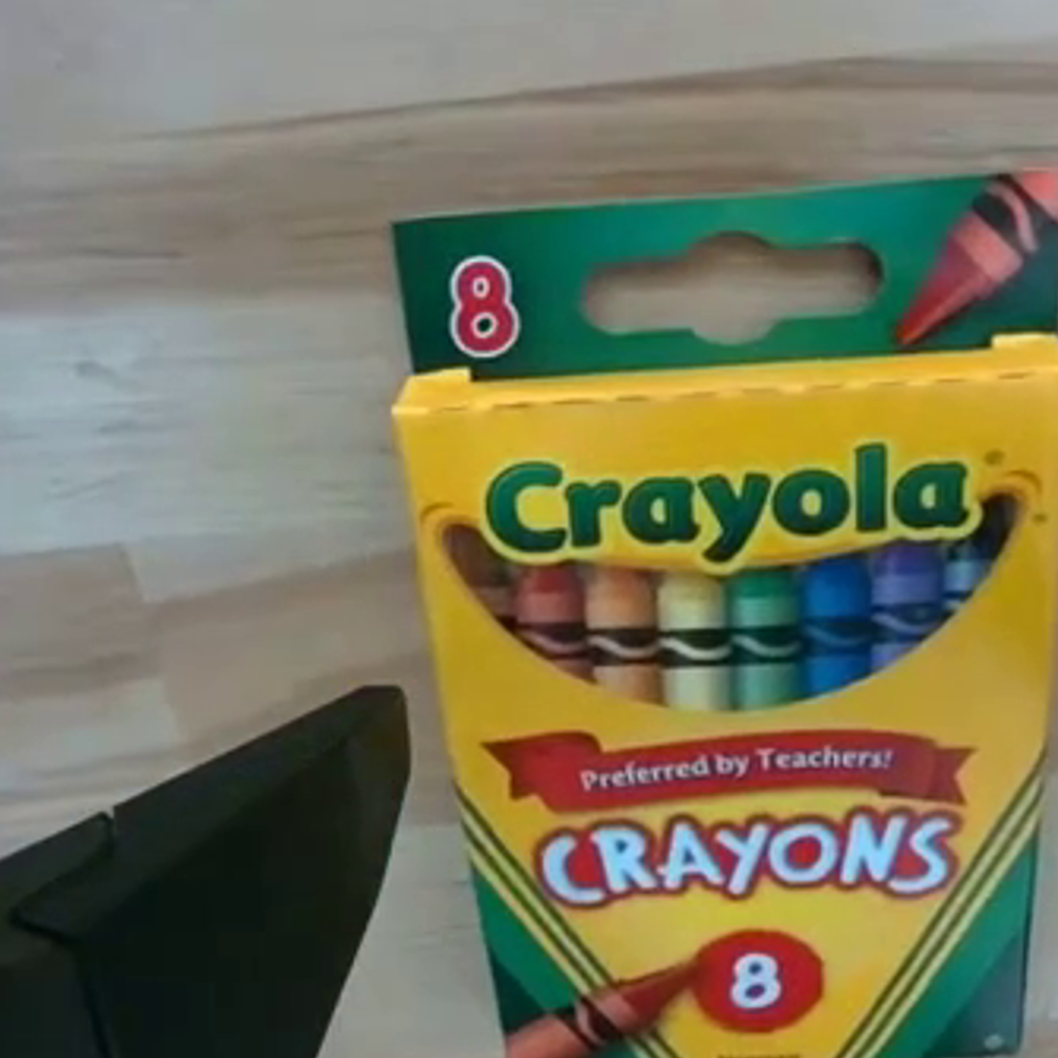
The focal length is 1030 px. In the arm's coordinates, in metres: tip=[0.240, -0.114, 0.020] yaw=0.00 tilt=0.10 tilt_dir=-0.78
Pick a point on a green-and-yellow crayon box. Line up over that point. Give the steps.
Green-and-yellow crayon box: at (743, 525)
Spot straight below the gripper: (765, 700)
Offset right in the picture ≈ -0.003 m
Offset up in the picture ≈ 0.021 m
Picture right, in the arm's axes = (cos(yaw), sin(yaw)) = (cos(0.00), sin(0.00)) = (1.000, 0.000)
Picture up, in the arm's axes = (-sin(yaw), cos(yaw)) = (0.000, 1.000)
Move = offset right * picture right + offset up * picture up = -0.003 * (1.000, 0.000) + 0.021 * (0.000, 1.000) = (-0.003, 0.021) m
Target = tip + move = (0.240, -0.114) + (-0.003, 0.021) = (0.237, -0.093) m
Length of the move = sqrt((-0.003)^2 + 0.021^2) = 0.021 m
Lined up before moving (within 0.02 m)? 0.021 >= 0.02, so no
